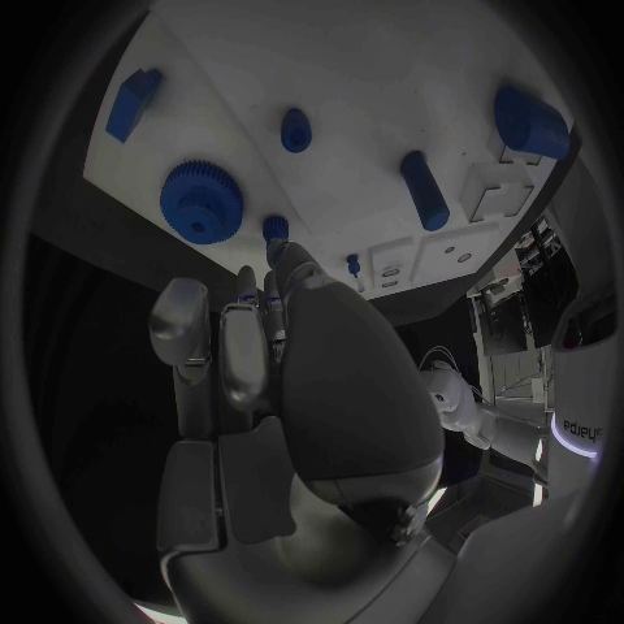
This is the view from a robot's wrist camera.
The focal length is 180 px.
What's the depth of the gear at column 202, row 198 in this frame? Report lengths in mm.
89 mm
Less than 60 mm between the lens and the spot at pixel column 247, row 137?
no
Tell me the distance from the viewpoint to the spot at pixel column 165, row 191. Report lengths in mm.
79 mm
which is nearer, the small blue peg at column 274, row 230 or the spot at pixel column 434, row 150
the spot at pixel column 434, row 150
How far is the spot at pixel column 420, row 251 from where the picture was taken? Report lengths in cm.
18.5 cm
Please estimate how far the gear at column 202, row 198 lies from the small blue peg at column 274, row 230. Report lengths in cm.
5.9 cm
